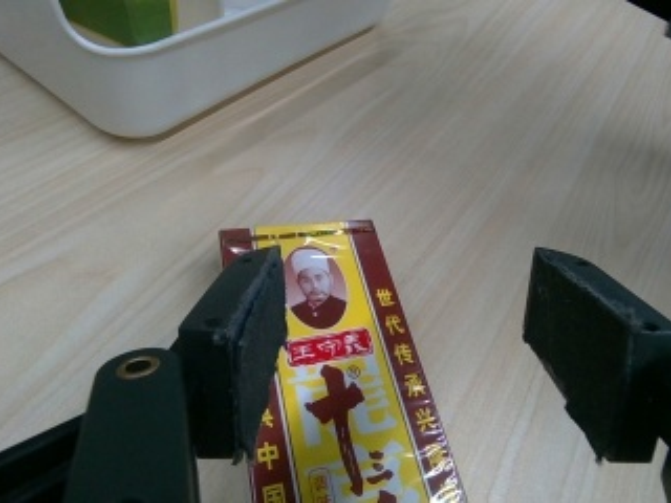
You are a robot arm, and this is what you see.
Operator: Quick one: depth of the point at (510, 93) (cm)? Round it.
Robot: approx. 30 cm
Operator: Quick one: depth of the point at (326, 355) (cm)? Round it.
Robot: approx. 15 cm
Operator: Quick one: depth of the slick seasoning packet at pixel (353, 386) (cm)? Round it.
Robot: approx. 14 cm
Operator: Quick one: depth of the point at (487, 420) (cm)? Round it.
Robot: approx. 17 cm
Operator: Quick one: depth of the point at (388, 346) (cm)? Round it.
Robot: approx. 15 cm
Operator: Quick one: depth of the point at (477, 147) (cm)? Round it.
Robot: approx. 26 cm
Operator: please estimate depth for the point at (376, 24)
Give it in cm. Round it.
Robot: approx. 32 cm
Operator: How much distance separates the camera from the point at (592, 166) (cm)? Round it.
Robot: approx. 27 cm
